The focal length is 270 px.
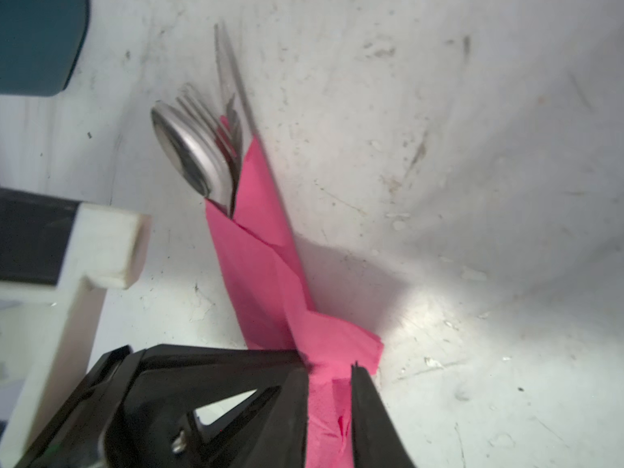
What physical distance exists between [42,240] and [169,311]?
176 mm

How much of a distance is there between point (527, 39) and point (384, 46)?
5.0cm

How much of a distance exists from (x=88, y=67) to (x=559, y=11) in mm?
330

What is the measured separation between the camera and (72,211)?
10.5 centimetres

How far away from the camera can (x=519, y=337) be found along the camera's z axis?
0.108m

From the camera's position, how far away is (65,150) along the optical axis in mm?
314

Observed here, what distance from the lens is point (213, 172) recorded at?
168 millimetres

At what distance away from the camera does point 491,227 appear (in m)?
0.104

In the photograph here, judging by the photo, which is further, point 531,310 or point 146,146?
point 146,146

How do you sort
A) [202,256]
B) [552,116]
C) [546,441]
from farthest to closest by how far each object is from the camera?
1. [202,256]
2. [546,441]
3. [552,116]

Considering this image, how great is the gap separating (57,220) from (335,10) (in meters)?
0.137

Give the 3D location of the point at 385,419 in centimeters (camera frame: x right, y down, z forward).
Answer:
(1.9, 4.4, 6.9)

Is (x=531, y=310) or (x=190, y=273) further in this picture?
(x=190, y=273)

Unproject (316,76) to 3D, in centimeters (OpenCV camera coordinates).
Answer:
(0.3, -7.2, 13.1)

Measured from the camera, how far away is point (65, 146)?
0.314m

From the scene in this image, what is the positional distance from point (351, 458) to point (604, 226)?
0.151 m

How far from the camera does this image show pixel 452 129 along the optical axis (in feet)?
0.343

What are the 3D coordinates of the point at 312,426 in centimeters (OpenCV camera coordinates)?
(0.1, 10.2, 15.8)

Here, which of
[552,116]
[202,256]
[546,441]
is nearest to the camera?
[552,116]

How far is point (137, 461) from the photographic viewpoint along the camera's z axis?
0.358 ft

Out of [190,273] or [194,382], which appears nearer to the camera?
[194,382]

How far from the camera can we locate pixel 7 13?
0.632 ft
